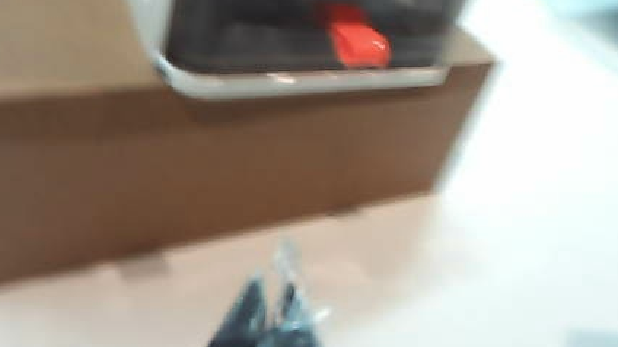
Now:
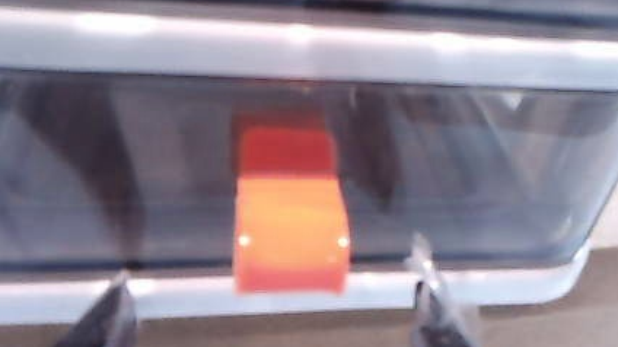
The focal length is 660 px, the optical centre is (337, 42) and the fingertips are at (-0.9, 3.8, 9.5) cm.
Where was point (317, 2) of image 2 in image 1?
out of view
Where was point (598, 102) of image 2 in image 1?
out of view
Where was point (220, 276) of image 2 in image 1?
[318, 70]
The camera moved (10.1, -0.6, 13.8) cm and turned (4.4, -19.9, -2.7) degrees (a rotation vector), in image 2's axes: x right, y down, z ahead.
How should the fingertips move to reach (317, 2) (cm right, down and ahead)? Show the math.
Same point in image 1: out of view, so can't triangulate
Depth ≈ 9.6 cm
Right of the camera = (x − centre x) × depth / focal length = (317 − 337) × 9.6 / 660 = -0.3 cm
Down from the camera = (y − centre y) × depth / focal length = (2 − 42) × 9.6 / 660 = -0.6 cm
Offset = (right, down, depth) − fingertips = (-0.3, -0.6, 9.6) − (-0.9, 3.8, 9.5) = (0.6, -4.4, 0.1) cm
Would the fingertips close on that exact spot? no
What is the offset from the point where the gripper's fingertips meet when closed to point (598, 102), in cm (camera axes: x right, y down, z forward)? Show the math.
Same point in image 1: out of view, so can't triangulate
Depth ≈ 11.1 cm
Right of the camera = (x − centre x) × depth / focal length = (598 − 337) × 11.1 / 660 = 4.4 cm
Down from the camera = (y − centre y) × depth / focal length = (102 − 42) × 11.1 / 660 = 1.0 cm
Offset = (right, down, depth) − fingertips = (4.4, 1.0, 11.1) − (-0.9, 3.8, 9.5) = (5.3, -2.8, 1.6) cm
Would the fingertips close on that exact spot? no
